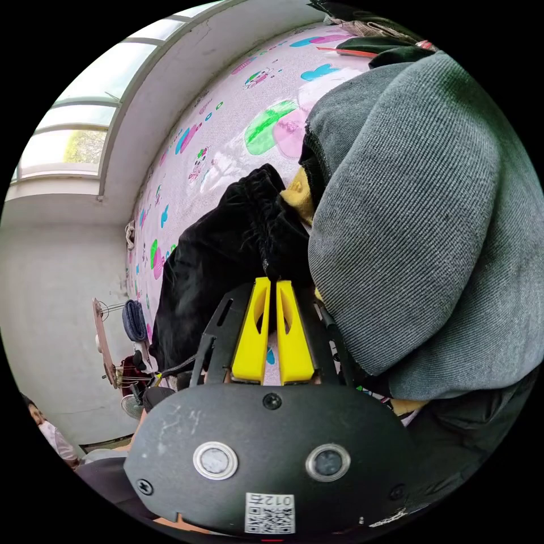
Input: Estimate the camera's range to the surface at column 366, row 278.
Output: That's 121 mm.
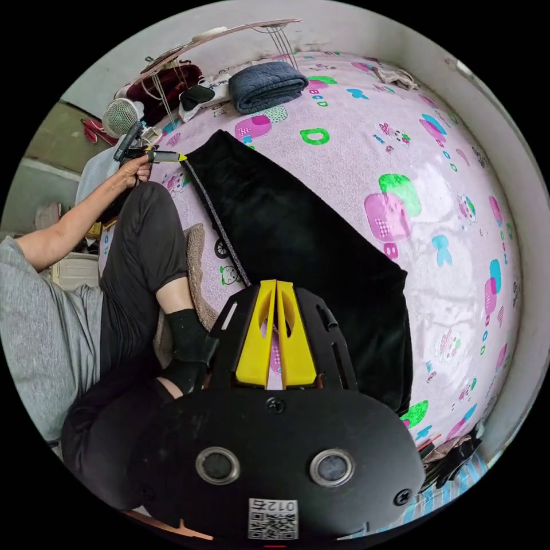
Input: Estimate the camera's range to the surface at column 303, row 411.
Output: That's 42 mm.
